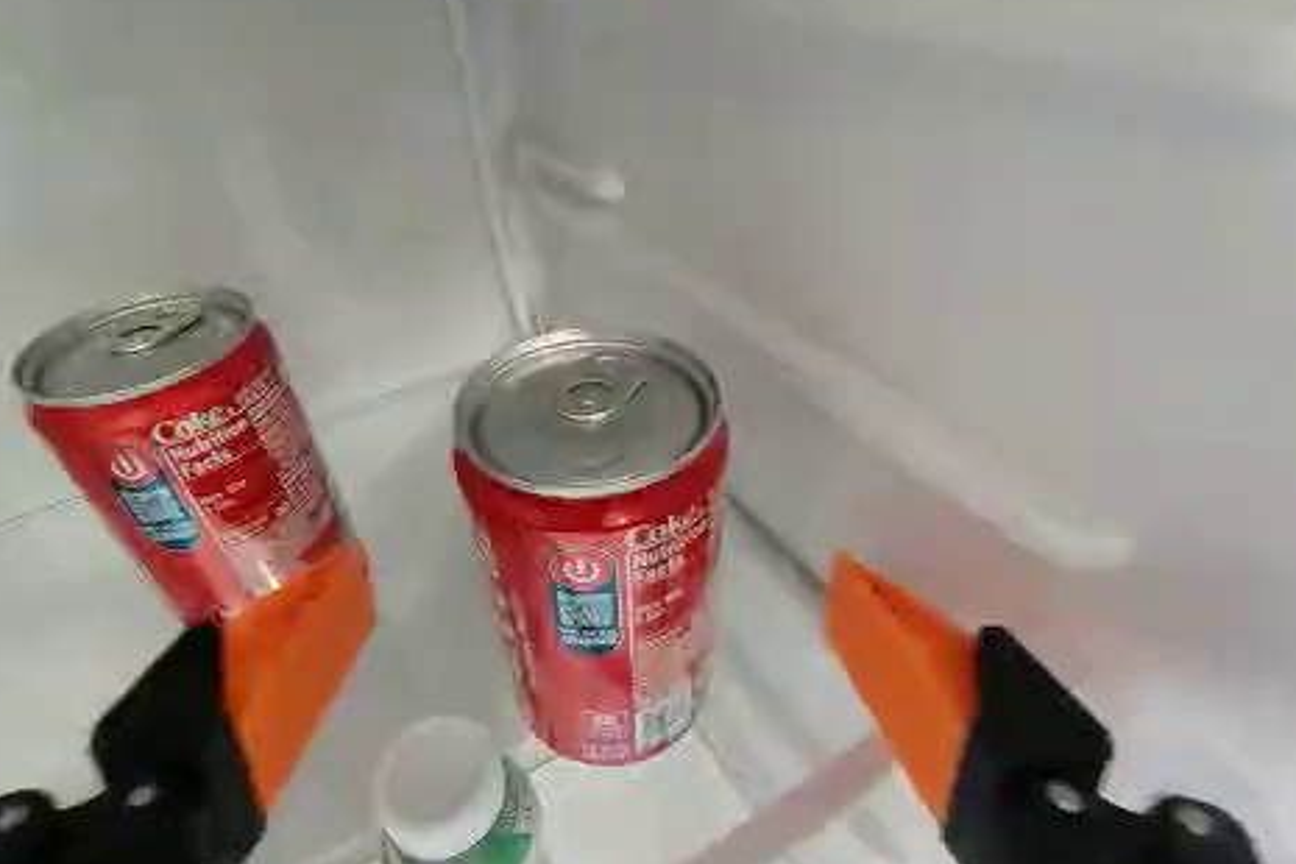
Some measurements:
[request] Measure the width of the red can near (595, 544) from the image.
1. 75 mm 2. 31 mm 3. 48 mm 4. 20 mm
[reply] 3
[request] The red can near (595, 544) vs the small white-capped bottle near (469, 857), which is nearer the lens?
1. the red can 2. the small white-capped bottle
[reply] 1
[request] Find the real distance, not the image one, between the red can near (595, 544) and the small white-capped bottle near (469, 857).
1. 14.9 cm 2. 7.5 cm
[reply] 1
